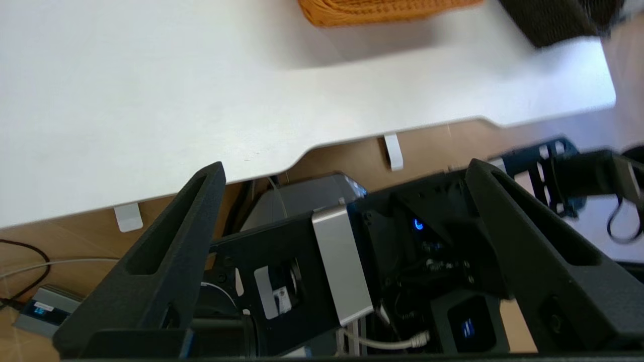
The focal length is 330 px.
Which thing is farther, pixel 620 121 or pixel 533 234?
pixel 620 121

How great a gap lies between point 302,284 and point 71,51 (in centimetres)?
35.5

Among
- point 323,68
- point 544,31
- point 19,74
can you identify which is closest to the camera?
point 19,74

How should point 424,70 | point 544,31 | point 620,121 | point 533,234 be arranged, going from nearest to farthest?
1. point 533,234
2. point 424,70
3. point 544,31
4. point 620,121

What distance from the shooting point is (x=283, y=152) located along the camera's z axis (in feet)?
1.344

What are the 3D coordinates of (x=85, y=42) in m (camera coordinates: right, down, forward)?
(-0.253, -0.150, 0.337)

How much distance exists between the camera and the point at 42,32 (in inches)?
12.75

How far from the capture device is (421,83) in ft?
1.688

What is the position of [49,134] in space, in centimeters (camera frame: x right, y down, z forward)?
(-27.3, -5.0, 31.5)

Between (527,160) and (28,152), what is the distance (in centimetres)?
68.2

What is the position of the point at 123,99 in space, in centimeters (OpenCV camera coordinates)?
(-21.8, -9.2, 34.5)

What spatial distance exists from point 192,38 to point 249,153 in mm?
151

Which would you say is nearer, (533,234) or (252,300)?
(533,234)

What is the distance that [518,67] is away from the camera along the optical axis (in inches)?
24.25

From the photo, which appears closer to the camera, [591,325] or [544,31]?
[591,325]

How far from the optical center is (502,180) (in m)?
0.109

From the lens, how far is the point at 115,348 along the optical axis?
56 millimetres

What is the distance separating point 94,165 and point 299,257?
0.790ft

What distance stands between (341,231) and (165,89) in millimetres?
267

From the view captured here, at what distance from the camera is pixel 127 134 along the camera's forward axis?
34.3cm

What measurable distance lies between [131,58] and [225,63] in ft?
0.327

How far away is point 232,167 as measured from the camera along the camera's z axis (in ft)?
1.253

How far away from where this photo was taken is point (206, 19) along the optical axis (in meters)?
0.391
